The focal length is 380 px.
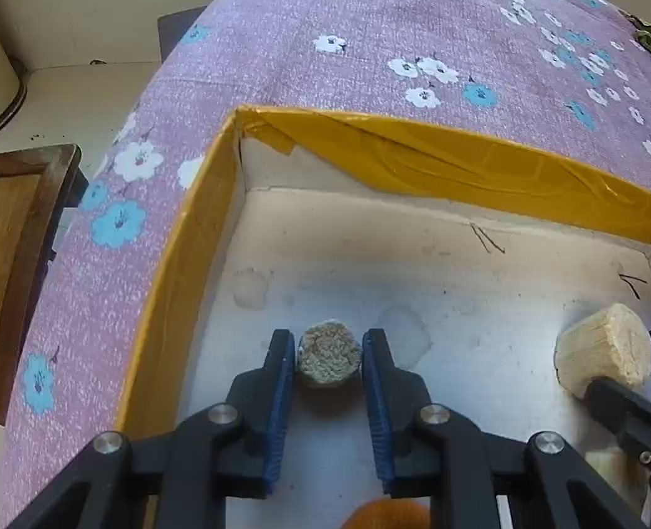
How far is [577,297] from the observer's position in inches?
5.80

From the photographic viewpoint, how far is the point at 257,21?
0.208 metres

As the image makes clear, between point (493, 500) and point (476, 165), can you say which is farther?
point (476, 165)

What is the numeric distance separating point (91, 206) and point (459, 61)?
23.0 cm

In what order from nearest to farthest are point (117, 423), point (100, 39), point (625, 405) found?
point (117, 423) < point (625, 405) < point (100, 39)

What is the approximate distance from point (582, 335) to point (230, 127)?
0.500 feet

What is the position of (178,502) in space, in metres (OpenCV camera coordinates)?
(-0.026, 0.043, 0.055)

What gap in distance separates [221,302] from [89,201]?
0.079m

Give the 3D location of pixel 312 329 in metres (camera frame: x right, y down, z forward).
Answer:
(-0.004, 0.021, 0.123)

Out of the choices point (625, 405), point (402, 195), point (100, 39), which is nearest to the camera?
point (625, 405)

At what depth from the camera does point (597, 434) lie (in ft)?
0.398

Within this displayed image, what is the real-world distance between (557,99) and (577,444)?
0.211 metres

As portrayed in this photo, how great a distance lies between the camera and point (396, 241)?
151mm

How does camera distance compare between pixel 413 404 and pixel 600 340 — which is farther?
pixel 600 340

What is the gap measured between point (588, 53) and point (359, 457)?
0.378 meters

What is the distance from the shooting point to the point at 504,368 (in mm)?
133

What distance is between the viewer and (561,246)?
0.157 metres

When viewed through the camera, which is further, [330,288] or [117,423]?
[330,288]

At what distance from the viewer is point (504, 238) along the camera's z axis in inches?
6.13

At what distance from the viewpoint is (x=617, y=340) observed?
11.0 cm

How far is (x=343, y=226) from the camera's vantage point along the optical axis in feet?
0.498

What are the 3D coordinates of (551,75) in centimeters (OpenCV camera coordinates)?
(16.7, -13.6, 21.9)

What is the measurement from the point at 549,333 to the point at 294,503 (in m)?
0.119
